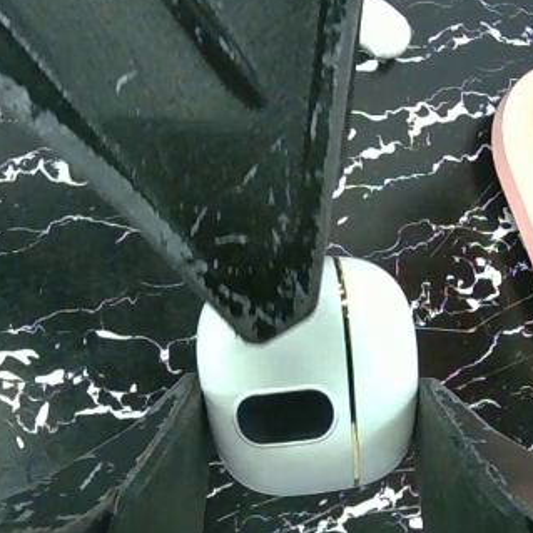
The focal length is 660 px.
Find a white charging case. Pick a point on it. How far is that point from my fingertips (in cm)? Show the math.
Where the fingertips would meet: pixel (312, 390), depth: about 14.9 cm
White charging case: pixel (308, 406), depth: about 12.8 cm
Ahead = object depth - fingertip depth = 12.8 - 14.9 = -2.1 cm
Right of the fingertips: about -0.1 cm
Down from the fingertips: about 0.1 cm
Distance = sqrt(ahead^2 + right^2 + down^2) = sqrt((-2.1)^2 + (-0.1)^2 + 0.1^2) = 2.1 cm
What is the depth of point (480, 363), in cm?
44.2
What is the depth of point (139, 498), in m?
0.082
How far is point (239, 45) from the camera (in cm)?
7.7
